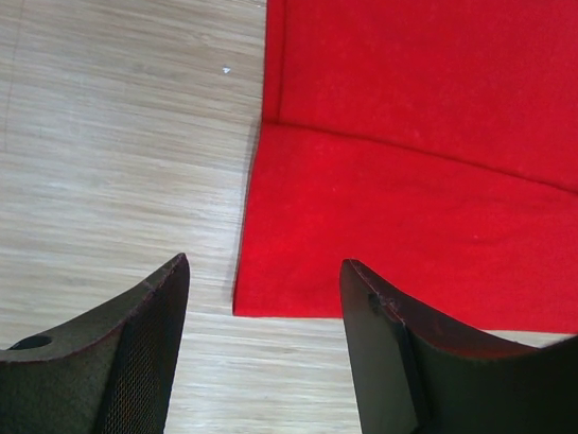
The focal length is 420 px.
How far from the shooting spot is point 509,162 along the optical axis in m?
0.28

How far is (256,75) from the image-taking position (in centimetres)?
23.1

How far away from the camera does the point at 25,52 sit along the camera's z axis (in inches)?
8.18

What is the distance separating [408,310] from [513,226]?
237 mm

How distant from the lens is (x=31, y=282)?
10.08 inches

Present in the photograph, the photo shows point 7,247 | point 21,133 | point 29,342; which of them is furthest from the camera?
point 7,247

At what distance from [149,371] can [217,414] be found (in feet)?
0.84

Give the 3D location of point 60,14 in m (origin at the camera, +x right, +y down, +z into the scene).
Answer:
(-0.115, -0.102, 0.204)

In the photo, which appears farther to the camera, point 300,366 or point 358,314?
point 300,366

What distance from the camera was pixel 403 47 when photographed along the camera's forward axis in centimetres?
23.6

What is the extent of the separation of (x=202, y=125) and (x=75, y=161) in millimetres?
75

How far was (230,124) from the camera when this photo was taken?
0.24 metres

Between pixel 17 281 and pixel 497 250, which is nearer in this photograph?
pixel 17 281

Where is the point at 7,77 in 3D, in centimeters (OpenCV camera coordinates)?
(-14.7, -7.3, 21.1)

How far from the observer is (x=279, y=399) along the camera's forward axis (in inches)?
12.83

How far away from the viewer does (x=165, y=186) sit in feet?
0.81

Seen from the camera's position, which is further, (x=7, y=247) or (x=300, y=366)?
(x=300, y=366)

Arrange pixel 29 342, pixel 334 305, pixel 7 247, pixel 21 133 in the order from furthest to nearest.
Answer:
pixel 334 305 > pixel 7 247 > pixel 21 133 > pixel 29 342

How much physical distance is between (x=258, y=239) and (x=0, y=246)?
0.512ft

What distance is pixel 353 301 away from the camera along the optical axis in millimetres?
126

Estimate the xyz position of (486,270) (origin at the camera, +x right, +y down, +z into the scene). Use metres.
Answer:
(0.143, 0.038, 0.304)

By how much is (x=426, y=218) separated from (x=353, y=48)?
0.12 m

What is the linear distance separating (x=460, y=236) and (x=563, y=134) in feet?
0.30
